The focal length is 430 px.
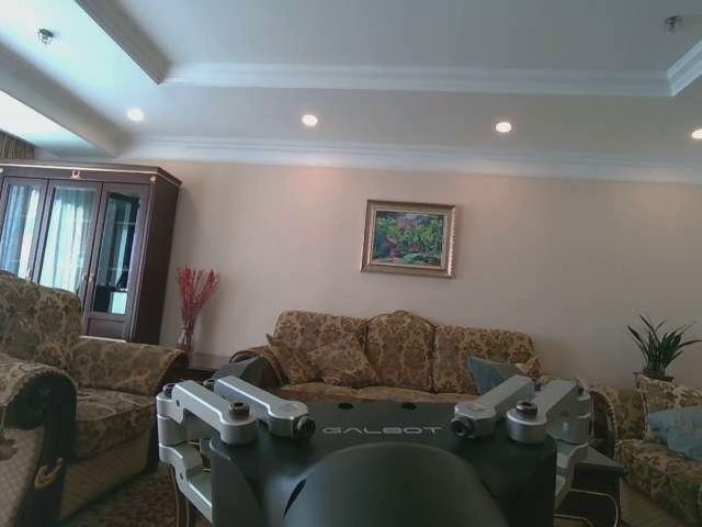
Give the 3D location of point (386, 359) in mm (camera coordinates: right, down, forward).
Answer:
(327, 722, 3366)

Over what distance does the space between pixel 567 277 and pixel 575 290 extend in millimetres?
125

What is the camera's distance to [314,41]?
2.686m

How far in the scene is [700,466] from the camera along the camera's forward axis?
177.6cm

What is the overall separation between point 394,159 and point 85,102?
2.673 m

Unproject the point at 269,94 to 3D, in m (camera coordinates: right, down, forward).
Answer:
(-0.560, -1.278, 3.168)

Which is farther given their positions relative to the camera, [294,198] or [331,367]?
[294,198]

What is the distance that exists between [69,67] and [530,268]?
12.695 ft

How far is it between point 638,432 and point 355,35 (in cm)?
272.5

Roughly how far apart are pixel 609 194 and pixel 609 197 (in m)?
0.019

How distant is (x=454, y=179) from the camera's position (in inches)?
150.15

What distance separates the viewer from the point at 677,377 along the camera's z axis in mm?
3331

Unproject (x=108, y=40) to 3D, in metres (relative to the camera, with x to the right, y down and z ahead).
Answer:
(-1.477, -1.419, 2.652)

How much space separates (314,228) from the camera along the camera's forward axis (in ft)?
12.791

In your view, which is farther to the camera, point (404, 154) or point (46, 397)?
point (404, 154)

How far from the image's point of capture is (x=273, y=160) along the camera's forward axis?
402.0 centimetres

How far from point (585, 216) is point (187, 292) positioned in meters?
3.495

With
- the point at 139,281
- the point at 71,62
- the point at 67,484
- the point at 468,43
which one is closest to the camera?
the point at 67,484

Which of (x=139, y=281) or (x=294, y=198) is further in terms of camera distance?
(x=294, y=198)

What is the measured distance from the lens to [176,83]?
3133 millimetres

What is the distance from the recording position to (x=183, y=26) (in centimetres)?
264.1

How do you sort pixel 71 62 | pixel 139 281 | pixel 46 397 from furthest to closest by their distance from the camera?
pixel 139 281 > pixel 71 62 > pixel 46 397

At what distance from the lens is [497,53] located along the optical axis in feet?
8.703
